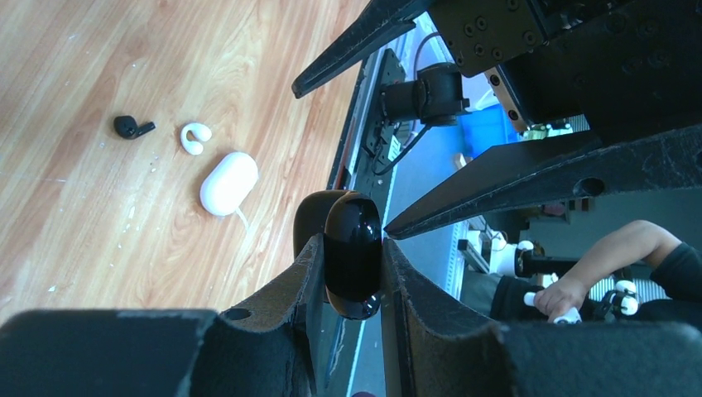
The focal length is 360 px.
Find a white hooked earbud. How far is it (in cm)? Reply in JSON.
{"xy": [200, 131], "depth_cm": 31.4}
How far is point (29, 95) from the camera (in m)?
0.23
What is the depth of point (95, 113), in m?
0.26
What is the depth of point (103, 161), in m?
0.26
